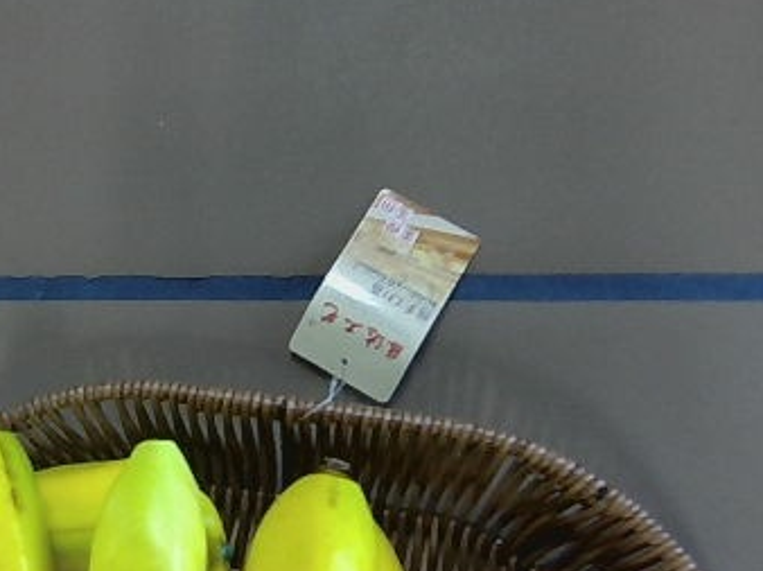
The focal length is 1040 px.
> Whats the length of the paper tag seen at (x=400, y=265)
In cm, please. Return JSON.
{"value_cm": 7.2}
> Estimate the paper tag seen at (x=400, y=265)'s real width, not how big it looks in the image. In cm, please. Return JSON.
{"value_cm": 4.1}
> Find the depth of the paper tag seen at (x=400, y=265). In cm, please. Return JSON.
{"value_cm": 38.9}
